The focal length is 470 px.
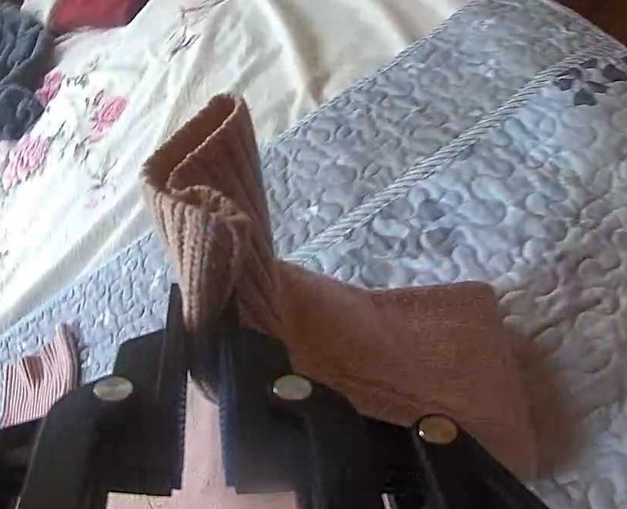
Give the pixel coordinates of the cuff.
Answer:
[211,210]

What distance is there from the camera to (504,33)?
399mm

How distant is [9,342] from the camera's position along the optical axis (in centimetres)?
56.6

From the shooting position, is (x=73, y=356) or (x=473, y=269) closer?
(x=473, y=269)

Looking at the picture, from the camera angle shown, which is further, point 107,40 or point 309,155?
point 107,40

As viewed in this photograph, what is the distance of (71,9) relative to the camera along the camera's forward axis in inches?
38.59

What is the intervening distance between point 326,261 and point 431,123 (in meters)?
0.152

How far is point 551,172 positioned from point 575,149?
2.8 centimetres

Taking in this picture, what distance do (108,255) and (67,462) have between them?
0.530 meters

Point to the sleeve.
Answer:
(414,357)

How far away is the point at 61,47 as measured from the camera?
0.991 meters

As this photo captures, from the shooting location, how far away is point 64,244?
2.002 ft

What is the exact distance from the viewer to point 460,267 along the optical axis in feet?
1.057

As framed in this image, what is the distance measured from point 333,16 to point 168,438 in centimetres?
59.4

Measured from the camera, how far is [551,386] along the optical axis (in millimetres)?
258

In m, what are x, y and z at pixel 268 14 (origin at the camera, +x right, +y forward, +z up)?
(-0.054, 0.623, 0.347)

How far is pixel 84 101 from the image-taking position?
771 millimetres

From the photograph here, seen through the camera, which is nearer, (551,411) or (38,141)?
(551,411)

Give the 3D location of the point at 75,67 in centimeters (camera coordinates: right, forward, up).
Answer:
(-52.2, 89.2, 41.6)
